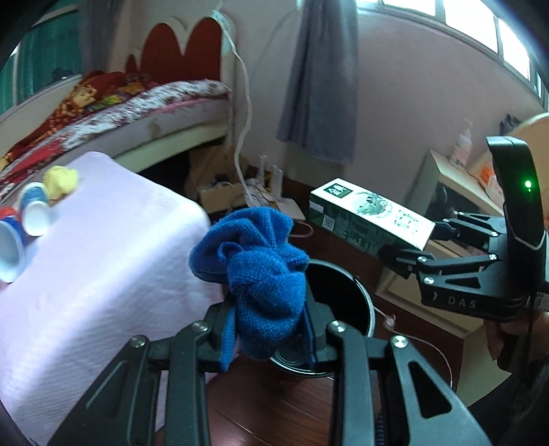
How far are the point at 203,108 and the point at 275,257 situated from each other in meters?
0.94

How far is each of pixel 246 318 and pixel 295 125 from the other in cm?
76.5

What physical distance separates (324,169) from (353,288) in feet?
2.13

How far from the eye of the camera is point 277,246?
0.340 ft

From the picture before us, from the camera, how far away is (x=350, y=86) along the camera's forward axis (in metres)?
0.50

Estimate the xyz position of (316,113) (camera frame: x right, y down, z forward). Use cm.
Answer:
(16.5, -40.3, 60.8)

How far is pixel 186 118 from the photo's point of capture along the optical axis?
0.75 m

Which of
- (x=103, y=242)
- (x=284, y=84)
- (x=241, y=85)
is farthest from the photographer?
(x=241, y=85)

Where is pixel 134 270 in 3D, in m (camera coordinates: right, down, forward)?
(-0.126, 0.035, 0.169)

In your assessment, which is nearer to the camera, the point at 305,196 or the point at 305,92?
the point at 305,92

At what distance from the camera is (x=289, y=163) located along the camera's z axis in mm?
991

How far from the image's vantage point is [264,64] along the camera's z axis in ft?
2.41

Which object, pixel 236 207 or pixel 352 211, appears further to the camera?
pixel 236 207

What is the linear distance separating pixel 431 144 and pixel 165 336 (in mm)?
942

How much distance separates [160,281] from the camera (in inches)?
7.74

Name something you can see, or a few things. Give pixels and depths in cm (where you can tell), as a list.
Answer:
- pale pink cloth (102, 260): 16.0 cm
- bed (144, 106): 57.5 cm
- yellow crumpled wad (61, 181)
- crumpled blue cloth (255, 270): 8.9 cm
- carton (371, 214): 18.3 cm
- round black trash bin (357, 294): 39.2 cm

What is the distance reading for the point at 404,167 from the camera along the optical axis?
0.67 meters

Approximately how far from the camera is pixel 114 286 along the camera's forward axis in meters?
0.15
